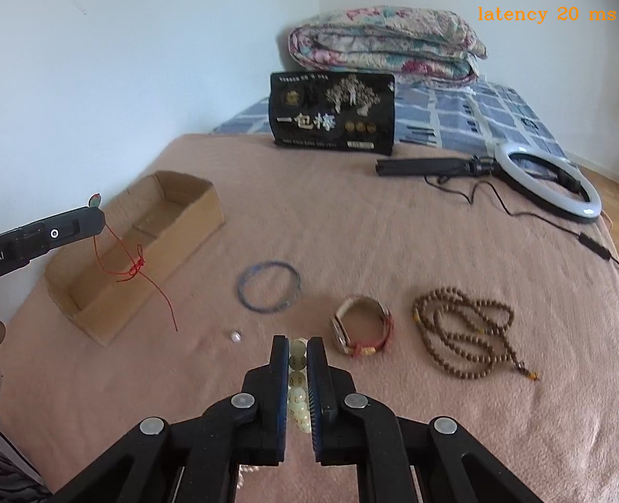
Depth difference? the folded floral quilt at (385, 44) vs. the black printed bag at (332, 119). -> approx. 35.9 cm
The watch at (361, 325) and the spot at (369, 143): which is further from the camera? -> the spot at (369, 143)
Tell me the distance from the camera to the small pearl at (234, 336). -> approx. 27.0 cm
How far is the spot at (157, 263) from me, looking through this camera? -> approx. 31.5 cm
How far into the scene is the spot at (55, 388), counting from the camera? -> approx. 23.4 cm
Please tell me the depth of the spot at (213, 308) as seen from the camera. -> approx. 30.4 cm
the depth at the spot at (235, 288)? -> approx. 32.1 cm
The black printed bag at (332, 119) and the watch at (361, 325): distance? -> approx. 38.3 cm
